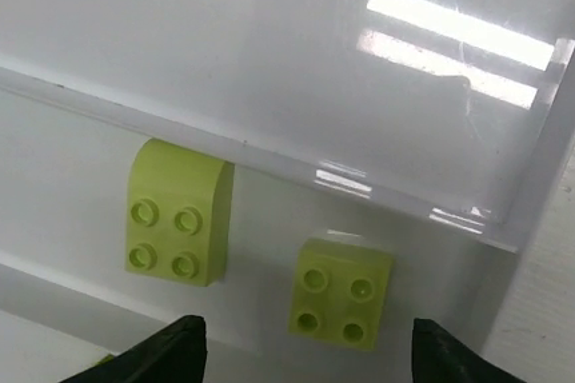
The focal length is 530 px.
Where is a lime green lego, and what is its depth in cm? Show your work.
Pixel: (179, 186)
Opposite edges: (172, 279), (183, 148)
Size in the image = √((183 - 172)² + (279 - 148)²) = 131 px
Actual size ≈ 4.6 cm
Depth = focal length × actual size / size in the image = 530 × 4.6 / 131 = 18.6 cm
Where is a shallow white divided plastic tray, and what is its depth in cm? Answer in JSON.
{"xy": [390, 75], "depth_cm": 17.5}
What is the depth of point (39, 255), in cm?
21.8
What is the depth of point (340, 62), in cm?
17.7
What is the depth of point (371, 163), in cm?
18.4
